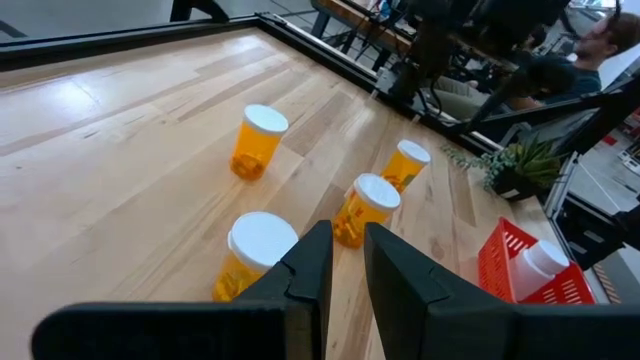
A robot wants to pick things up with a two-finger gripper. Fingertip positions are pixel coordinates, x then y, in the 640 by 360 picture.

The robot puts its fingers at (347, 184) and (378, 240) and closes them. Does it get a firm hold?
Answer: Yes

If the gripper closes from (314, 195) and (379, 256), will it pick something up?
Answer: No

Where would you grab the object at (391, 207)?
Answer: [[336, 191], [392, 231]]

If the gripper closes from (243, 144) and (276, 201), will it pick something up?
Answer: No

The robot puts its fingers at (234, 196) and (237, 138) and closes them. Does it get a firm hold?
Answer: No

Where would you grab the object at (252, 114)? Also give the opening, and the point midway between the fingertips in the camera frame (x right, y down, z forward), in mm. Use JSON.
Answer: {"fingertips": [[227, 130], [287, 153]], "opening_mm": 65, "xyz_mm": [-66, -42, 337]}

